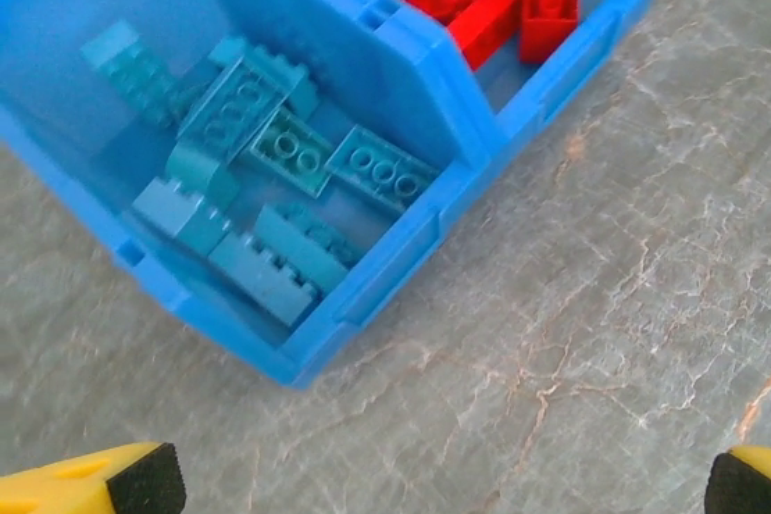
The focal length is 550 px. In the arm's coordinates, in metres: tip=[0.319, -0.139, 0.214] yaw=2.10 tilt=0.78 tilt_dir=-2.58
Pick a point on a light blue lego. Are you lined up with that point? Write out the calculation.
Light blue lego: at (260, 272)
Going straight down, the gripper lands at: (464, 460)
Gap right in the picture ~ -0.105 m
Gap up in the picture ~ 0.095 m
Picture right, in the arm's axes = (cos(yaw), sin(yaw)) = (cos(2.10), sin(2.10)) = (-0.505, 0.863)
Picture up, in the arm's axes = (-sin(yaw), cos(yaw)) = (-0.863, -0.505)
Move = gap right * picture right + gap up * picture up = -0.105 * (-0.505, 0.863) + 0.095 * (-0.863, -0.505) = (-0.029, -0.139) m
Target = tip + move = (0.319, -0.139) + (-0.029, -0.139) = (0.290, -0.278) m
Distance to move = sqrt((-0.029)**2 + (-0.139)**2) = 0.142 m
Lined up (within 0.02 m)? 0.142 >= 0.02, so no
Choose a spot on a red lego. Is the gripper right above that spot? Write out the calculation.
Red lego: at (550, 2)
Going straight down, the gripper lands at: (464, 460)
Gap right in the picture ~ 0.059 m
Gap up in the picture ~ 0.255 m
Picture right, in the arm's axes = (cos(yaw), sin(yaw)) = (cos(2.10), sin(2.10)) = (-0.505, 0.863)
Picture up, in the arm's axes = (-sin(yaw), cos(yaw)) = (-0.863, -0.505)
Move = gap right * picture right + gap up * picture up = 0.059 * (-0.505, 0.863) + 0.255 * (-0.863, -0.505) = (-0.250, -0.078) m
Target = tip + move = (0.319, -0.139) + (-0.250, -0.078) = (0.069, -0.217) m
Distance to move = sqrt((-0.250)**2 + (-0.078)**2) = 0.262 m
Lined up (within 0.02 m)? 0.262 >= 0.02, so no
